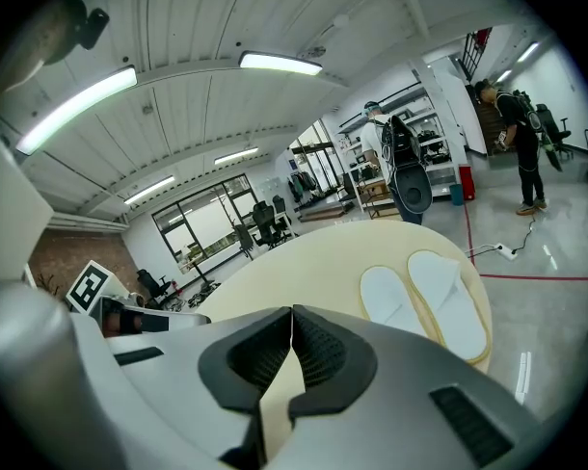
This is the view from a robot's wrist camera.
camera depth of the surface at [155, 219]: 11.6 ft.
est. distance the surface at [287, 221] to the surface at [405, 290]: 9.9 ft.
the surface at [332, 296] camera depth: 1.2 ft.
the surface at [304, 226] depth (from camera): 14.3 ft.
the surface at [405, 290] depth: 0.9 ft.
